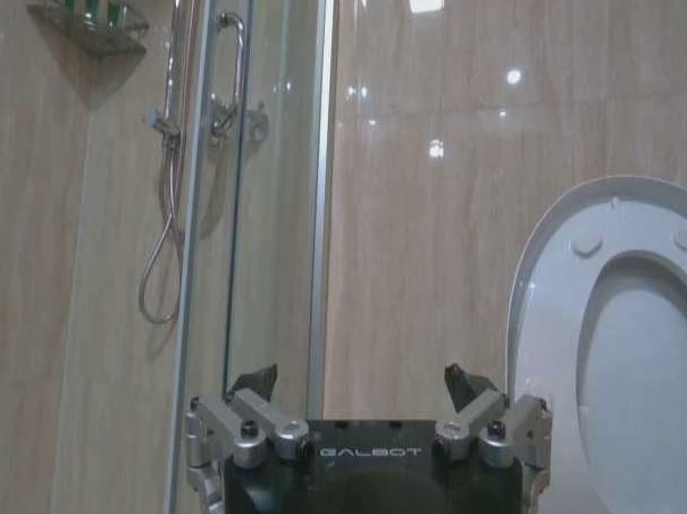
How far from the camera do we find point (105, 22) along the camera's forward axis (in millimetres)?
1117

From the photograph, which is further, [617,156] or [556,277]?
[617,156]

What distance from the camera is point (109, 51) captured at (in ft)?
3.903

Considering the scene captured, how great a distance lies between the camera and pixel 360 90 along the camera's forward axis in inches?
39.29

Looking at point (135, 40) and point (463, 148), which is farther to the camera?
point (135, 40)

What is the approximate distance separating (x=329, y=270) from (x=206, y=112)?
48.6cm

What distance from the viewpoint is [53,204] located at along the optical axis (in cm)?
111.7

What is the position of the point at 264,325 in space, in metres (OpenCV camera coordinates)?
(-0.156, 0.099, 0.716)

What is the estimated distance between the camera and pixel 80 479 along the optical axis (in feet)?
3.621

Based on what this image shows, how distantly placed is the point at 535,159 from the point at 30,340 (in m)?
1.423

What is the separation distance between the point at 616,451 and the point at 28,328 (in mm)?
1415

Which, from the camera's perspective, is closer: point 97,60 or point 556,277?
point 556,277

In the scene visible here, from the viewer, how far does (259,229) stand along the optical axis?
0.681m

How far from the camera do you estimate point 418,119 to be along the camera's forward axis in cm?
94.2

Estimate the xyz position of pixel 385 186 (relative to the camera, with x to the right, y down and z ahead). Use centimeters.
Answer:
(10.7, -13.8, 96.0)

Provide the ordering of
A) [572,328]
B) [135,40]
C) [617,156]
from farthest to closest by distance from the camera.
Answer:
[135,40] → [617,156] → [572,328]

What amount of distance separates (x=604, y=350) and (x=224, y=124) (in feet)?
2.131

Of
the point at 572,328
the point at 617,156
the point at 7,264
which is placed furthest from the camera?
the point at 7,264

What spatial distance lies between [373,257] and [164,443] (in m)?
0.716

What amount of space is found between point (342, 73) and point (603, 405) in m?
0.841

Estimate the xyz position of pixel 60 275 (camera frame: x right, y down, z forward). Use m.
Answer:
(-0.878, 0.042, 1.138)

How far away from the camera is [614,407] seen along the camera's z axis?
1.732ft

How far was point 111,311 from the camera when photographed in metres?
1.138
